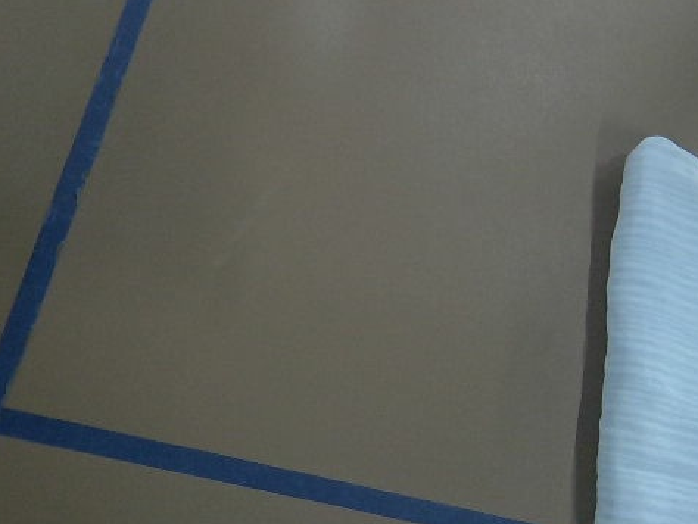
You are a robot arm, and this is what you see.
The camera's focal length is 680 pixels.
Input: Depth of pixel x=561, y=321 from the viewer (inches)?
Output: That's 12.8 in.
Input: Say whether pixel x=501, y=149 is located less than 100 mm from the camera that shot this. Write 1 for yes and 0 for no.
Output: 0
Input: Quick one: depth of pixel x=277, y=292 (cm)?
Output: Estimated at 29.2 cm.
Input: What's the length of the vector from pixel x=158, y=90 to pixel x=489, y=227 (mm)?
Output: approx 163 mm
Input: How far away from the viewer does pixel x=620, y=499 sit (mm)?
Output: Maybe 306 mm.
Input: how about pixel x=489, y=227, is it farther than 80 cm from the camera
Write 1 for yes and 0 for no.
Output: 0
